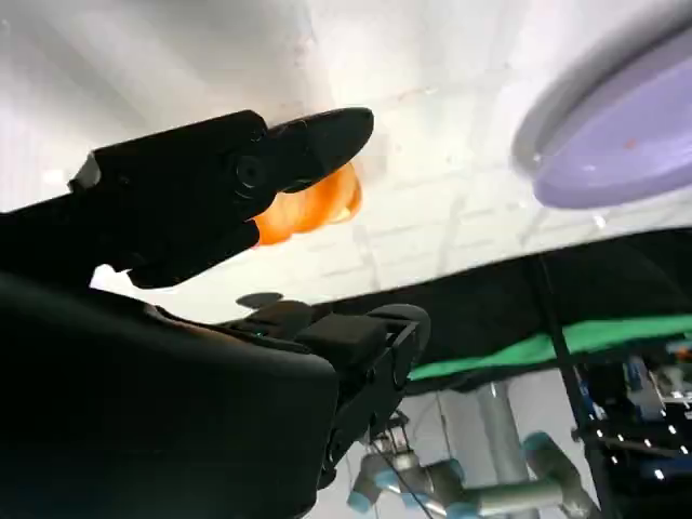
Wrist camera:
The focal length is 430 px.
distance camera the plate at column 616, row 141
1) 11.3 inches 2) 23.1 inches 3) 5.5 inches 4) 47.5 inches
1
How far does the point at column 496, row 283 lie from the point of view of this shot?
1) 6.9 inches 2) 33.1 inches 3) 72.4 inches 4) 15.1 inches
2
Is the point at column 309, row 105 or is the point at column 460, row 255 the farther one from the camera?
1) the point at column 309, row 105 2) the point at column 460, row 255
2
Please tell me the depth of the point at column 615, row 96 as seen from the camera.
1) 1.9 inches 2) 8.2 inches 3) 3.9 inches 4) 17.0 inches
2
The point at column 642, row 255 and the point at column 415, row 461: which is further from the camera?
1) the point at column 642, row 255 2) the point at column 415, row 461
2
How far does the camera sit from the point at column 483, row 310?
1) 70.2 inches 2) 15.3 inches 3) 32.8 inches
3
Work out how far the plate at column 616, row 141 is from the point at column 642, row 255.
1) 25.4 inches 2) 52.8 inches 3) 109.9 inches
1
Please estimate how far the point at column 460, row 255 lies from the point at column 415, row 461.
1) 37.1 inches 2) 65.5 inches 3) 115.7 inches 4) 204.1 inches
1
